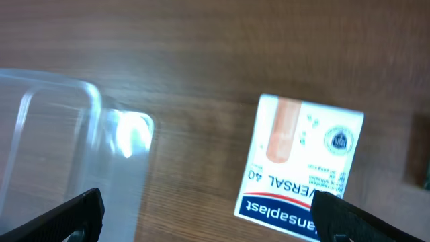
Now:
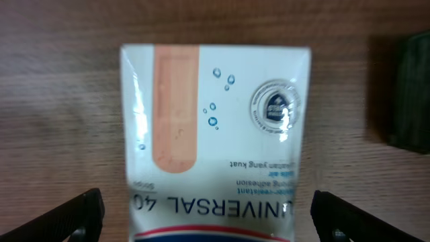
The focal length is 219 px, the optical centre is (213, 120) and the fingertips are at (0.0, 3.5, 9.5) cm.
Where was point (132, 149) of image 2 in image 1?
[255, 146]
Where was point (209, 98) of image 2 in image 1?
[302, 129]
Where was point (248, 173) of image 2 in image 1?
[317, 172]
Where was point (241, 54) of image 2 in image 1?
[324, 110]
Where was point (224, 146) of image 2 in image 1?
[306, 155]
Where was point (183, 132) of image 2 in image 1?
[285, 143]
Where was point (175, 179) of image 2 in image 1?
[275, 166]
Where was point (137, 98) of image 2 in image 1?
[264, 122]
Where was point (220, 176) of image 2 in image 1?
[300, 170]
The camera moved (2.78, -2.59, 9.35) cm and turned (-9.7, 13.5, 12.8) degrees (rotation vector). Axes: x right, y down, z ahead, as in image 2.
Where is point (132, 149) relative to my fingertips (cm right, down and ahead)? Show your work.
In image 1: (255, 146)
Lens distortion: small
With the camera's turn undone = (255, 146) rotated by (9.7, -13.5, -12.8) degrees = (204, 105)
Disparity in x = 204 - 132 = 72 px
Pixels from centre = 204 - 213 = -9 px
Depth = (focal length · move right - pixels from centre · move ahead) / disparity = (219 · 2.78 - (-9) · 9.35) / 72 = (608.82 - (-84.15)) / 72 = 692.97 / 72 = 9.6 cm
Right of the camera = (x - centre x) · depth / focal length = (132 - 213) · 9.6 / 219 = -3.6 cm
Down from the camera = (y - centre y) · depth / focal length = (149 - 120) · 9.6 / 219 = 1.3 cm
From the fingertips = (right, down, depth) - fingertips = (-3.6, 1.3, 9.6) - (0.0, 3.5, 9.5) = (-3.6, -2.2, 0.1) cm
Between the fingers? no
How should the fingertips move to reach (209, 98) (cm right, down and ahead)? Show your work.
In image 1: (302, 129)
Lens distortion: small
With the camera's turn undone = (302, 129) rotated by (9.7, -13.5, -12.8) degrees = (243, 79)
Disparity in x = 243 - 209 = 34 px
Pixels from centre = 243 - 213 = 30 px
Depth = (focal length · move right - pixels from centre · move ahead) / disparity = (219 · 2.78 - 30 · 9.35) / 34 = (608.82 - 280.5) / 34 = 328.32 / 34 = 9.7 cm
Right of the camera = (x - centre x) · depth / focal length = (209 - 213) · 9.7 / 219 = -0.2 cm
Down from the camera = (y - centre y) · depth / focal length = (98 - 120) · 9.7 / 219 = -1.0 cm
From the fingertips = (right, down, depth) - fingertips = (-0.2, -1.0, 9.7) - (0.0, 3.5, 9.5) = (-0.2, -4.5, 0.2) cm
Between the fingers? no
